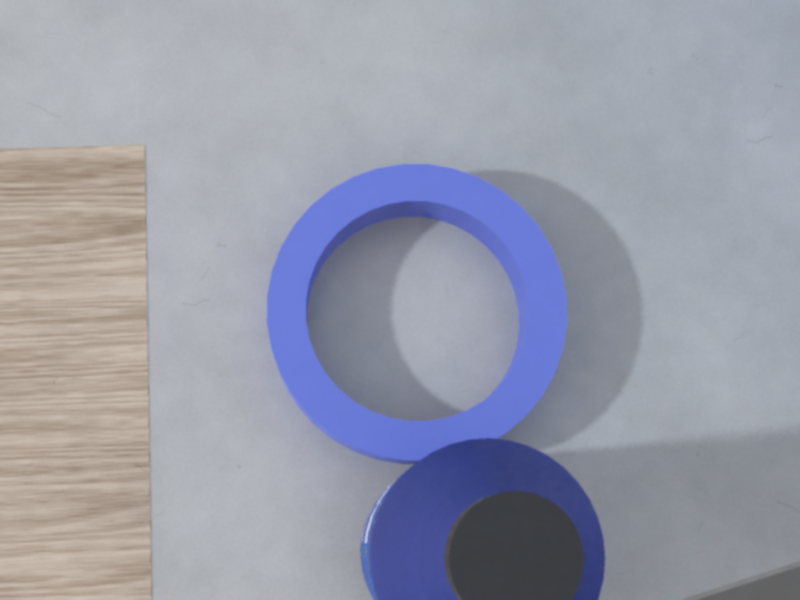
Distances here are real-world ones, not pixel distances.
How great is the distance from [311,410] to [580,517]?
0.14 meters

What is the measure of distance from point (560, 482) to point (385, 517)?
0.05 meters

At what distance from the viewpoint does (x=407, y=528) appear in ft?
1.11

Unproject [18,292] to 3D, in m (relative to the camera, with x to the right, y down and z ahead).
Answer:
(-0.134, -0.003, 0.481)

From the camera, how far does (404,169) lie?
1.547ft

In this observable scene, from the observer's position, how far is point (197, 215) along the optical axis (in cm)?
48.9

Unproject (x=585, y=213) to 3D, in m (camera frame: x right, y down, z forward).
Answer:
(0.068, -0.032, 0.497)

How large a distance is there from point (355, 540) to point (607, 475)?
91 mm

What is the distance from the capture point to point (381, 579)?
13.69 inches

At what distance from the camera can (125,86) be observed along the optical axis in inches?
19.54

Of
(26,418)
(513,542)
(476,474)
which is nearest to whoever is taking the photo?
(513,542)

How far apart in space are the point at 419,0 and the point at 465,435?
0.543 ft

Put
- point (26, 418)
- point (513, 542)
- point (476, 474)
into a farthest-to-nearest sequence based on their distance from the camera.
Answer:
1. point (26, 418)
2. point (476, 474)
3. point (513, 542)

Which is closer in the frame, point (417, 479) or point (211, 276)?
point (417, 479)

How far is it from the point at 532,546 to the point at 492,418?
157mm

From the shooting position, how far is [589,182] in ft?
1.64

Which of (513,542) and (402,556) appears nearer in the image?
(513,542)

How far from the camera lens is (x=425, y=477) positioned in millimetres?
348

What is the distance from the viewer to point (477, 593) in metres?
0.30

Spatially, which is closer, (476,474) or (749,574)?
(476,474)

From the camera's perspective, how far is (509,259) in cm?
47.6

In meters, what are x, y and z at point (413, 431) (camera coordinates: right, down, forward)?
(0.005, 0.044, 0.456)
